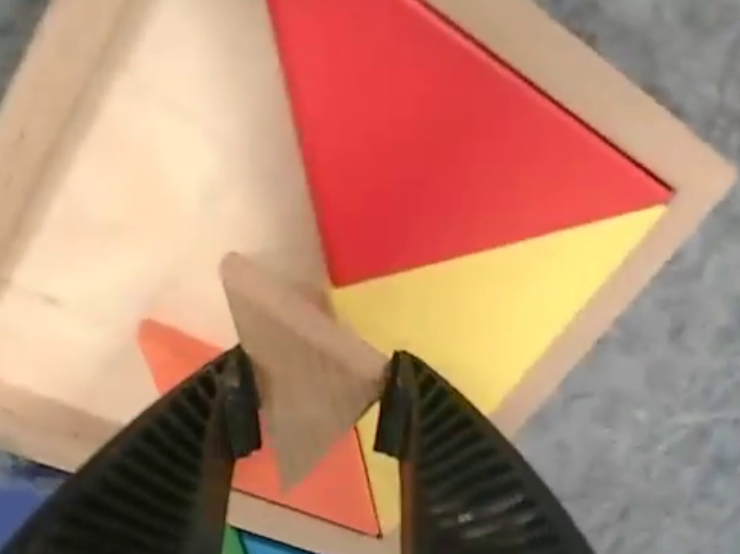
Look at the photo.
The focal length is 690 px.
Q1. How far is the tray floor located at (146, 204) from the point at (524, 296)? (Unit: inches) A rough figure will do. Spell it out.
A1. three inches

Q2. How far is the point at (351, 213) from the point at (578, 452)? (Unit: inches) A rough figure will do. Spell it out.
A2. four inches

Q3. How far is the point at (5, 152) from the yellow triangle located at (481, 302)? (Unit: inches) A rough figure will do. Spell it out.
A3. four inches

